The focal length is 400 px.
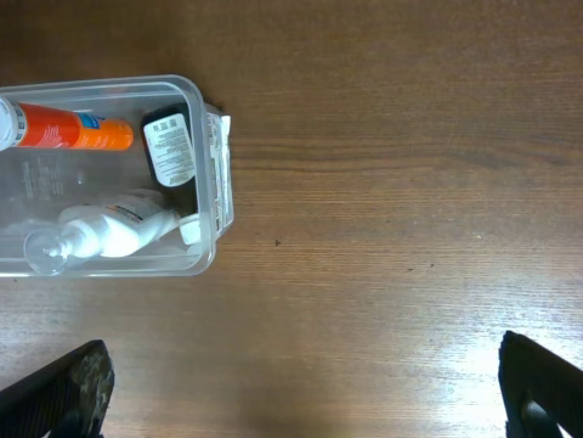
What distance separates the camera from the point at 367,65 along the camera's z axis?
324 millimetres

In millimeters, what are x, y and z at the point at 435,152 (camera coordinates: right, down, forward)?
(121, -55, 330)

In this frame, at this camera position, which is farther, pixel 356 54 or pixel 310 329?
pixel 310 329

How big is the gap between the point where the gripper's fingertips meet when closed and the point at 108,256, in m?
0.22

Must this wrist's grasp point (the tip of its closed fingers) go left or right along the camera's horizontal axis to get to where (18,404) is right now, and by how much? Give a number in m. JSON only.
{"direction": "left", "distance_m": 0.045}

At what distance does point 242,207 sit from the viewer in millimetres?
359

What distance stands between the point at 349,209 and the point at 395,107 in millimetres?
94

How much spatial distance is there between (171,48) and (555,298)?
398mm

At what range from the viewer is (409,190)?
338 millimetres

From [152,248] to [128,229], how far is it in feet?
0.29

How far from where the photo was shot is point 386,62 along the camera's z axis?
0.32m

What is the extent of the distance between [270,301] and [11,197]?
0.28 m

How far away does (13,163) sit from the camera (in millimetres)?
381

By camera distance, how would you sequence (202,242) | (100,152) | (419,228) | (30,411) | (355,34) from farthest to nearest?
1. (100,152)
2. (419,228)
3. (355,34)
4. (202,242)
5. (30,411)

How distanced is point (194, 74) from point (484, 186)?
26.5 centimetres

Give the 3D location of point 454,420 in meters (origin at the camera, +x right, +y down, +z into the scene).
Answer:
(0.155, 0.190, 0.371)

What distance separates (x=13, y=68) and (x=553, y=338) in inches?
21.62

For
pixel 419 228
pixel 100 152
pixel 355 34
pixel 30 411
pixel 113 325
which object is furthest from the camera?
pixel 113 325

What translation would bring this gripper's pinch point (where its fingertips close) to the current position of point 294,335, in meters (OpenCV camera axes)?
(0.004, 0.076, 0.281)

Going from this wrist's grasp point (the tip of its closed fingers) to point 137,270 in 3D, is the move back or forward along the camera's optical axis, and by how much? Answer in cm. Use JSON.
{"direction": "forward", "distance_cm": 18.7}

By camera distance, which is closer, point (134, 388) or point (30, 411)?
point (30, 411)

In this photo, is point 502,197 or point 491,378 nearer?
point 502,197

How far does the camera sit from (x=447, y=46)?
31.4cm

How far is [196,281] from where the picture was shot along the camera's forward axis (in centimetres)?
37.9

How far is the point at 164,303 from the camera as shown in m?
0.39

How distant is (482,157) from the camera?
12.82 inches

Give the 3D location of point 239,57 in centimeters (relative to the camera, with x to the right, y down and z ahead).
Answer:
(-4.4, -13.8, 33.6)
